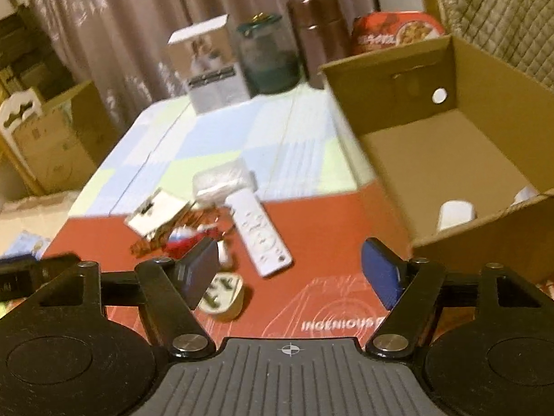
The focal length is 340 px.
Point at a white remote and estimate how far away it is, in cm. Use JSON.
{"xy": [269, 253], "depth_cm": 37.6}
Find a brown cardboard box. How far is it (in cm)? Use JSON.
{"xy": [63, 146], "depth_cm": 116.4}
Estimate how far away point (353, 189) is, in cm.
43.9
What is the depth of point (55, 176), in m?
1.241
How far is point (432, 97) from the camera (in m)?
0.500
